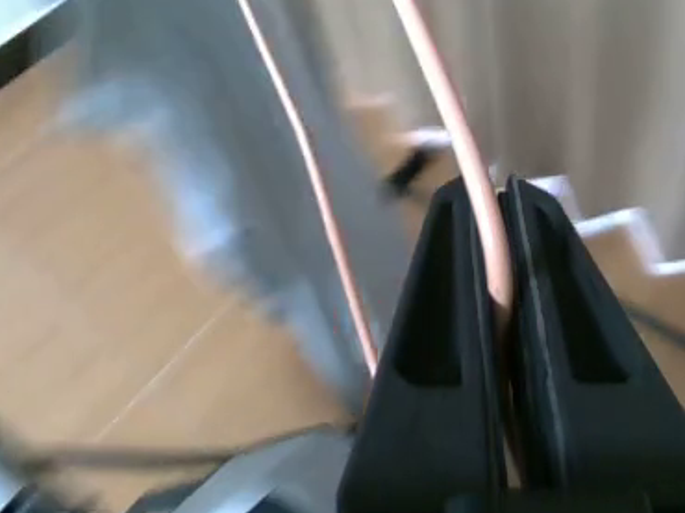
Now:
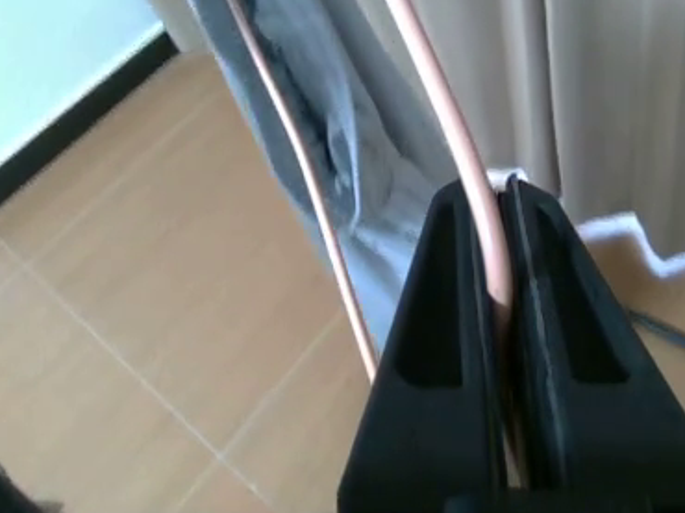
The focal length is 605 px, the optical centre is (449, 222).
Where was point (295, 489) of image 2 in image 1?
[217, 418]
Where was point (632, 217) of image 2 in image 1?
[555, 178]
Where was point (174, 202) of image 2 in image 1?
[112, 146]
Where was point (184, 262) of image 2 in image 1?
[118, 204]
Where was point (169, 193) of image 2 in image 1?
[107, 137]
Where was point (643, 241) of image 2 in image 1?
[565, 202]
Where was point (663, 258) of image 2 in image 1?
[583, 220]
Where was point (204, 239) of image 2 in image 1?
[140, 183]
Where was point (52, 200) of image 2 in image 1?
out of view
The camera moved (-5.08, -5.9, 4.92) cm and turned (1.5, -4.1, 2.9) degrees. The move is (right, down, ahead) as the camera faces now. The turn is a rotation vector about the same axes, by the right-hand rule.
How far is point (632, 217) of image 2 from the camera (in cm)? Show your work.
Same point in image 1: (555, 178)
Lens distortion: small
Corrected for the turn = (555, 178) rotated by (-1.5, 4.1, -2.9) degrees = (598, 187)
Parallax in x = 598 - 632 = -34 px
Pixels from centre = 598 - 449 = 149 px
Depth = (focal length · move right - pixels from centre · move ahead) / parallax = (605 · (-5.08) - 149 · 4.92) / (-34) = (-3073.4 - 733.08) / (-34) = -3806.48 / (-34) = 112.0 cm
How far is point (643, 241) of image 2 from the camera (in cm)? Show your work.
Same point in image 1: (565, 202)
Lens distortion: small
Corrected for the turn = (565, 202) rotated by (-1.5, 4.1, -2.9) degrees = (610, 211)
Parallax in x = 610 - 643 = -33 px
Pixels from centre = 610 - 449 = 161 px
Depth = (focal length · move right - pixels from centre · move ahead) / parallax = (605 · (-5.08) - 161 · 4.92) / (-33) = (-3073.4 - 792.12) / (-33) = -3865.52 / (-33) = 117.1 cm
